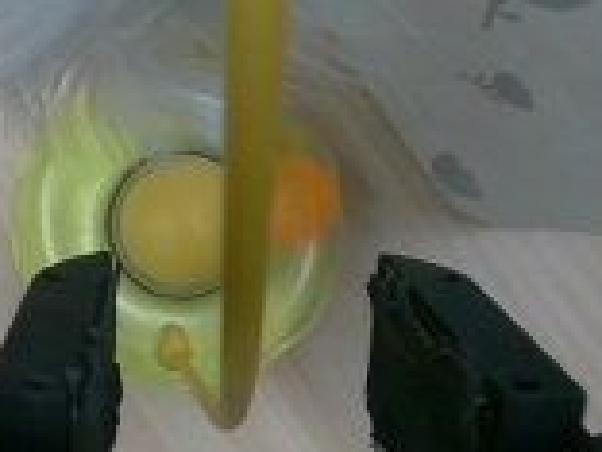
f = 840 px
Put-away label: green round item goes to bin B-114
> Of point column 25, row 365 and point column 98, row 202, which lies nearer to the camera?
Point column 25, row 365.
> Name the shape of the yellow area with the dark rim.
A circle
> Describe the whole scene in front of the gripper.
Two black gripper fingers reach in from the bottom, above a pale surface that looks like wood. Between them is a green, round object with a yellow circular center, crossed by a long yellow bar with a bent end, and there is an orange patch beside the bar. Clear, shiny plastic-like material lies at the upper left, and a pale grey item with darker leaf-like prints is at the upper right.
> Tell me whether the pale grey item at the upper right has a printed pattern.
Yes, it does.
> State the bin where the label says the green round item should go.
The label says it should go to bin B-114.
